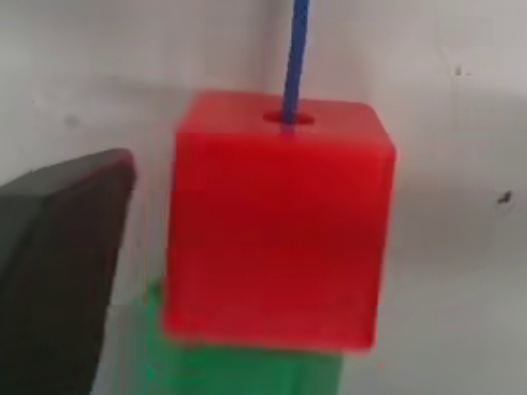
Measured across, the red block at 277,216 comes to 3 cm.
